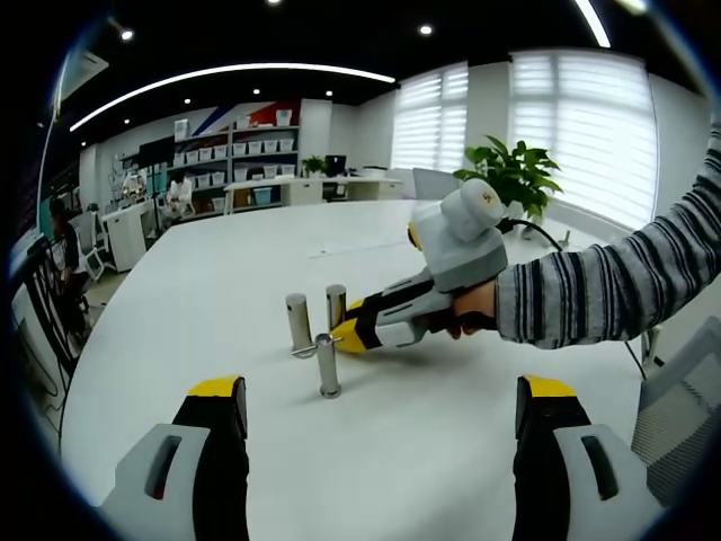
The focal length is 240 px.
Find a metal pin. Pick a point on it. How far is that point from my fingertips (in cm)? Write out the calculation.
Where the fingertips would meet: pixel (383, 387), depth ≈ 11.6 cm
Metal pin: pixel (334, 292), depth ≈ 21.9 cm
Ahead = object depth − fingertip depth = 21.9 − 11.6 = 10.3 cm
Right of the fingertips ≈ -4.3 cm
Down from the fingertips ≈ -4.3 cm
Distance = √(ahead² + right² + down²) = √(10.3² + (-4.3)² + (-4.3)²) = 12.0 cm
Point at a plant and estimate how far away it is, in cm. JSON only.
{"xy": [516, 174], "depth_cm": 63.0}
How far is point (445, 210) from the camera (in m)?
0.16
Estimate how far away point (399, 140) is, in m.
3.77
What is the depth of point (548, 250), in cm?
65.0
